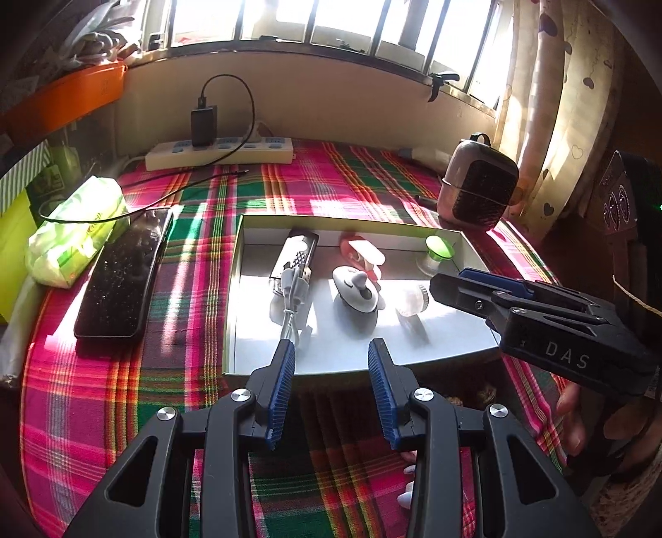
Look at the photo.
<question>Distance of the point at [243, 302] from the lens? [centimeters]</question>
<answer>The depth is 19 centimeters.</answer>
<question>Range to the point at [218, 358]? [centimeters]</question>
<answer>Close to 16 centimeters.</answer>
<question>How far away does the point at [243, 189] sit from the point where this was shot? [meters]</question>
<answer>Close to 0.31 meters.</answer>
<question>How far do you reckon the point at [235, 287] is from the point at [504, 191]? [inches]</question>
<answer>15 inches</answer>
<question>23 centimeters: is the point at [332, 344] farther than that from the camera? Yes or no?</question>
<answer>no</answer>
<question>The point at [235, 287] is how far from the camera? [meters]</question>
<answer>Somewhere near 0.18 meters.</answer>
